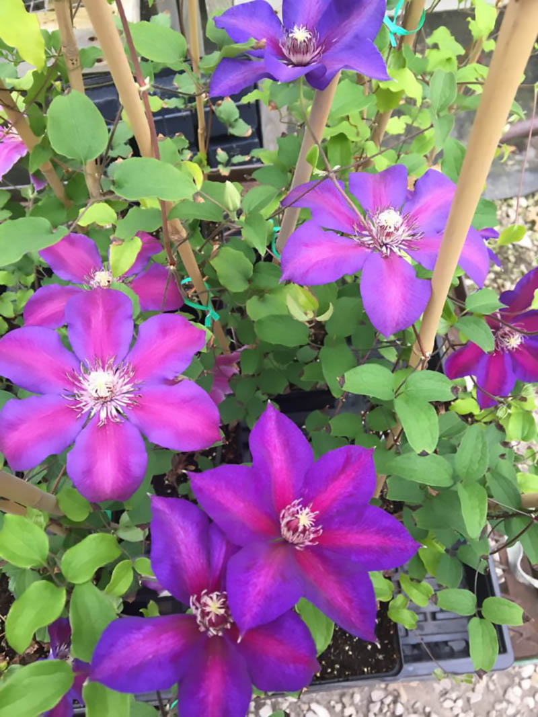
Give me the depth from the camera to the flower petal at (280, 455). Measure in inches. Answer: About 19.9 inches
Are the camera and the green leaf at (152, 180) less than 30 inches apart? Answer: Yes
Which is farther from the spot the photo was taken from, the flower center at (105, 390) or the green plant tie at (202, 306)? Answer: The green plant tie
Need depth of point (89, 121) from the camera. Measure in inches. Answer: About 20.2 inches
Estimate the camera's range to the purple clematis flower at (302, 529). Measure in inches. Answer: About 19.6 inches
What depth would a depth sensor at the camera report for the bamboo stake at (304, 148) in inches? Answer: About 23.5 inches
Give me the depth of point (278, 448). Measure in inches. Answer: About 19.8 inches
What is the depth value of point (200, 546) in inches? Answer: About 19.6 inches
